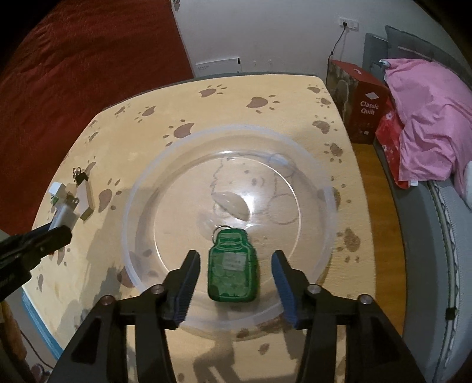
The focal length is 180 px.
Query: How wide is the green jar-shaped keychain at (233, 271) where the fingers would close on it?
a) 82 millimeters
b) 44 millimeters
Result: b) 44 millimeters
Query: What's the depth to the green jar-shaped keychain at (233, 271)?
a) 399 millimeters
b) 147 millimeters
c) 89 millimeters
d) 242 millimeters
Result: b) 147 millimeters
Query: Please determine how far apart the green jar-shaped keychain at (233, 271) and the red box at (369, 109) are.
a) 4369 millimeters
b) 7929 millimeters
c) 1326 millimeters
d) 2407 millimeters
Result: c) 1326 millimeters
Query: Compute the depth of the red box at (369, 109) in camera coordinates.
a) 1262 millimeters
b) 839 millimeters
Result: b) 839 millimeters
